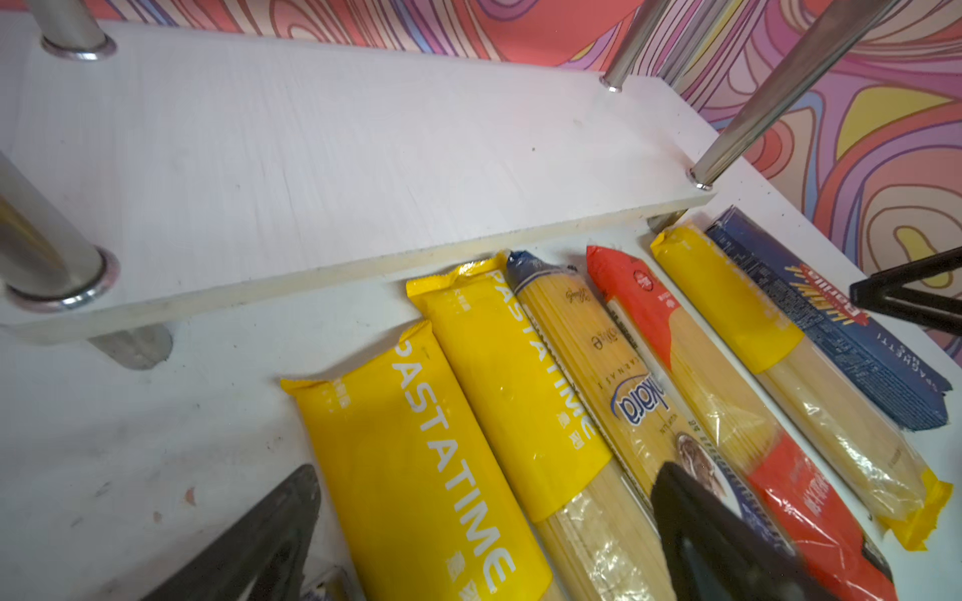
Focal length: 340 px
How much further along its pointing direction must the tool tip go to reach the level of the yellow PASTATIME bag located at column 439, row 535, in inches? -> Around 1.3 in forward.
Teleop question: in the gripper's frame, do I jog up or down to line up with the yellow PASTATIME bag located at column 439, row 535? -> It's down.
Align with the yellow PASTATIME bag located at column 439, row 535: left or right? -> Left, no doubt.
